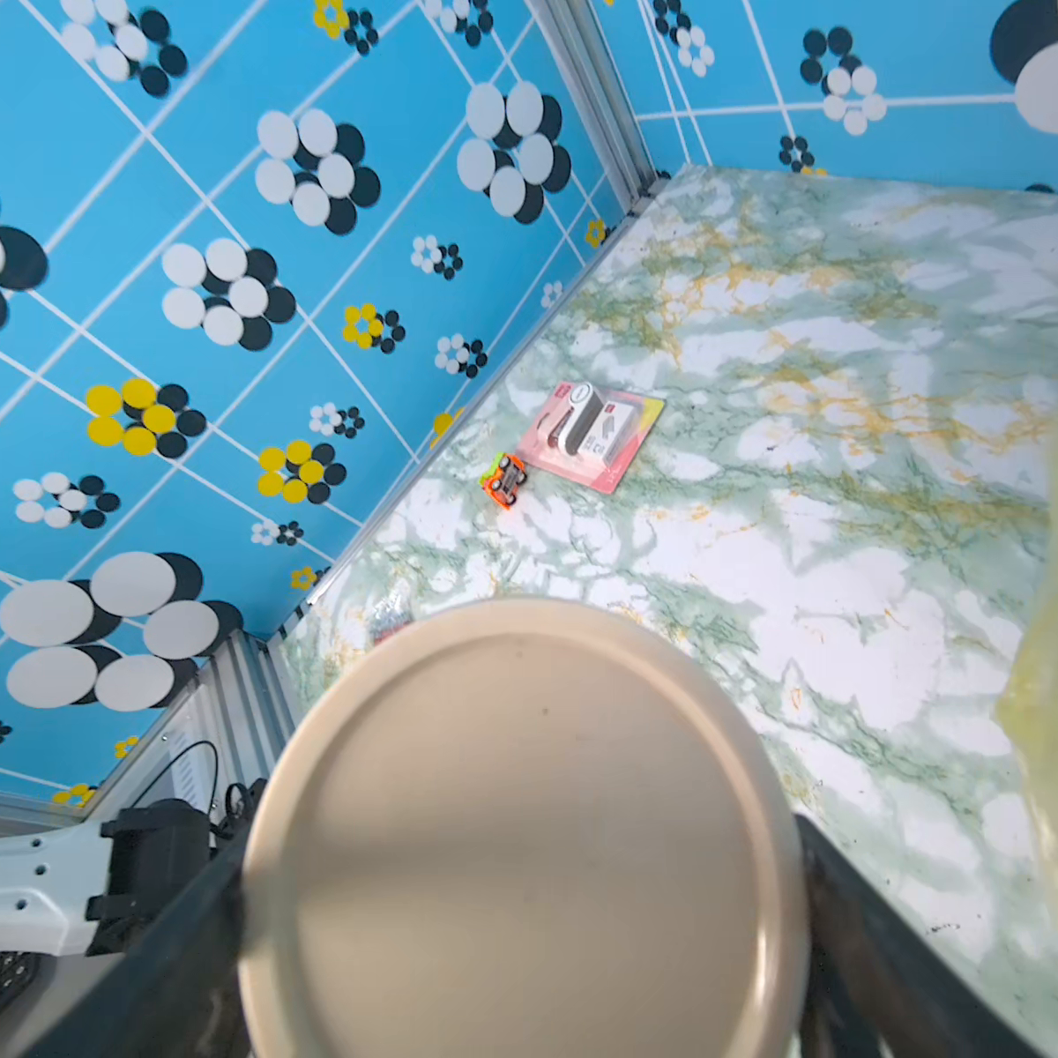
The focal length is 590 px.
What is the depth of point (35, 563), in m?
0.582
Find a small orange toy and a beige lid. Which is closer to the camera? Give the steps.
Small orange toy: at (504, 479), depth ≈ 59.7 cm
Beige lid: at (475, 813), depth ≈ 8.7 cm
Depths: 8.7 < 59.7
Answer: beige lid
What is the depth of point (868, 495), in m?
0.402
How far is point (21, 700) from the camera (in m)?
0.619
